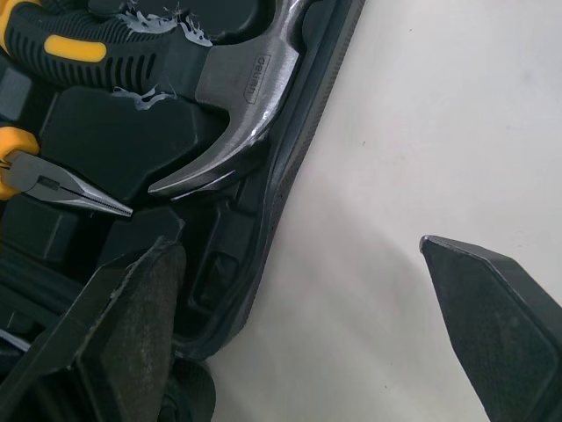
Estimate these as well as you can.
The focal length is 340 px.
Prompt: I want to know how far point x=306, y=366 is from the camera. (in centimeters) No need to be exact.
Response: 13 centimeters

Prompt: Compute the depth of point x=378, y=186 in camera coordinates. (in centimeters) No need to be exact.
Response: 14 centimeters

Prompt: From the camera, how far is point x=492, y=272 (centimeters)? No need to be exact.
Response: 7 centimeters

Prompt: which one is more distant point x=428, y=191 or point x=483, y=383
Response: Point x=428, y=191

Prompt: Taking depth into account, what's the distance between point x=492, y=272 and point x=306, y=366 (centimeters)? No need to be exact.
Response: 9 centimeters

